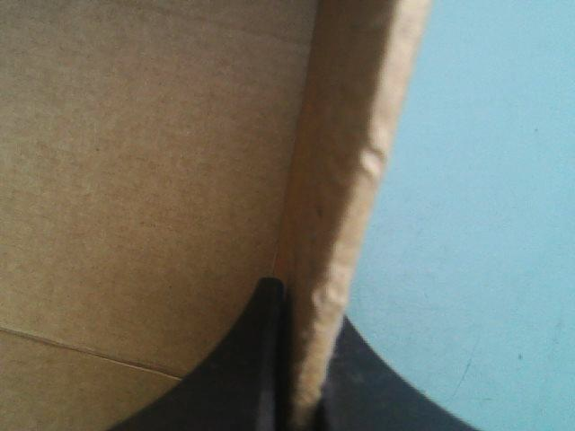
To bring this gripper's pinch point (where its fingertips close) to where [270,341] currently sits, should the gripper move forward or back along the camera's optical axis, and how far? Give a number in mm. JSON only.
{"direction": "back", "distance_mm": 36}

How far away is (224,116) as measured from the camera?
0.559ft

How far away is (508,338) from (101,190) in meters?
0.286

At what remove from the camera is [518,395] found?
306mm

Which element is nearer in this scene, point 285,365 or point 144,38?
point 285,365

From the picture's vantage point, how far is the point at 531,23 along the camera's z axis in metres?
0.355

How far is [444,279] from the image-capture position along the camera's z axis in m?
0.322

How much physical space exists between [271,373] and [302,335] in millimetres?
16

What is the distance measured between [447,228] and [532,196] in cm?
6.7

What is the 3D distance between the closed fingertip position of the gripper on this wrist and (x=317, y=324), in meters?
0.033

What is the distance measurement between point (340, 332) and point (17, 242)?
5.85 inches

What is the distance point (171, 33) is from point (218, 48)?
18 mm

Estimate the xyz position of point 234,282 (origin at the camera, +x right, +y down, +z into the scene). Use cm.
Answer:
(-2.1, 3.6, 18.2)

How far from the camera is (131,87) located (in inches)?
6.62

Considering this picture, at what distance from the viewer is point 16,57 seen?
0.167 m

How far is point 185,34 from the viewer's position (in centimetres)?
16.5

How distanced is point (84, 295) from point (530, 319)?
0.290 m

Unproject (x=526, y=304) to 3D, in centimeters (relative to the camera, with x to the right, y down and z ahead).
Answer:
(16.9, 7.8, 31.7)

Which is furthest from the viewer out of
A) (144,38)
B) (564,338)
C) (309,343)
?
(564,338)

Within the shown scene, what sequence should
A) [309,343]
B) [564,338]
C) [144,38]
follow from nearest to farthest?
[309,343]
[144,38]
[564,338]

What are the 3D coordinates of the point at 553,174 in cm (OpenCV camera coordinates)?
(19.9, -1.5, 33.3)

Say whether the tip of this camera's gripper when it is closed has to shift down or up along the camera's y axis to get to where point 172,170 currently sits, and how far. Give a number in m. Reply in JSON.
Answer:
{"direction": "up", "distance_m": 0.042}

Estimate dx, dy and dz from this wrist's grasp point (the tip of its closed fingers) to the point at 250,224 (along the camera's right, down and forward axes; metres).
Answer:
(-0.016, -0.020, 0.056)

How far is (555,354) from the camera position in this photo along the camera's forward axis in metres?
0.310

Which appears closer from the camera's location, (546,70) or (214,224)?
(214,224)

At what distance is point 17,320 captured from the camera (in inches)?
7.30

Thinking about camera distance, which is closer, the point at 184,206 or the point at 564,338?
the point at 184,206
